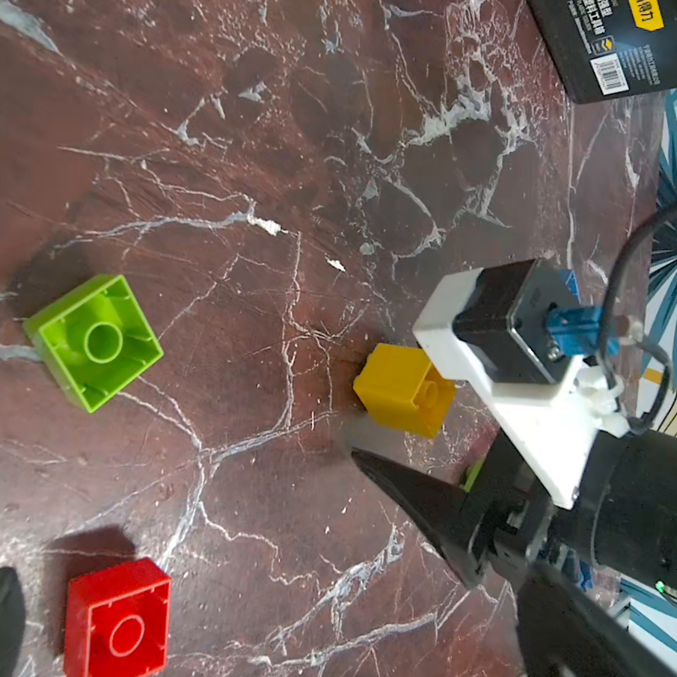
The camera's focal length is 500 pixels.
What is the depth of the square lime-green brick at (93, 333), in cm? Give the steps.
Physical span ~ 3.5 cm
Opposite edges: (67, 293), (126, 385)
Apparent span = sqrt((126 - 67)**2 + (385 - 293)**2) = 109 px
Distance from the camera = focal length * physical span / apparent span = 500 * 3.5 / 109 = 16.1 cm
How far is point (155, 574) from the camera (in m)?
0.189
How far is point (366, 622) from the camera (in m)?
0.308
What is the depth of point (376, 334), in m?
0.301
